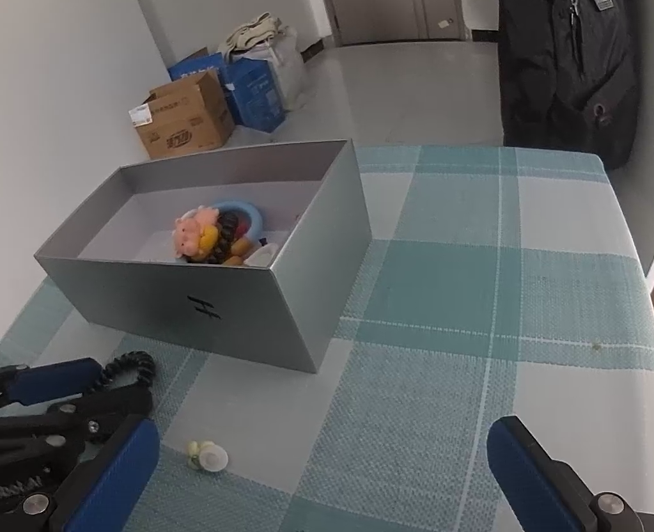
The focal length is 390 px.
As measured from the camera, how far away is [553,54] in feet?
1.061

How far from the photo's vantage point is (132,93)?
43.53 inches

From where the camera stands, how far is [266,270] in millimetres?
128

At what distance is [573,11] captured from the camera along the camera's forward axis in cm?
26.9

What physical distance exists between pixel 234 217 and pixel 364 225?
0.080 metres

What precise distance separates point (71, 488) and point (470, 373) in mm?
145

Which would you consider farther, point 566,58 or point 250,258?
point 566,58

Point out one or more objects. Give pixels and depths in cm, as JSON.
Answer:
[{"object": "grey box", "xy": [252, 307], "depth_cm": 14.6}, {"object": "black coat", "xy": [565, 7], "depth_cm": 27.1}]

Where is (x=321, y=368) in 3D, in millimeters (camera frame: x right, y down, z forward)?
(-3, 45, 170)

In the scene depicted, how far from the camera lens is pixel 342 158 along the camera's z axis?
179mm

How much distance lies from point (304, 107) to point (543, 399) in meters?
1.639

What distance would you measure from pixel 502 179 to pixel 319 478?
0.213m

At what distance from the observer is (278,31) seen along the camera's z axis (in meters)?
1.329

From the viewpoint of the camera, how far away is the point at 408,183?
0.261 meters

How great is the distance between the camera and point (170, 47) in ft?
4.094

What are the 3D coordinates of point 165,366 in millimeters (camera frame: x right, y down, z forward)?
(-86, 51, 191)

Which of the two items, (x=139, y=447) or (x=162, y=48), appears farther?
(x=162, y=48)

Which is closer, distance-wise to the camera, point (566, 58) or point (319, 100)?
point (566, 58)
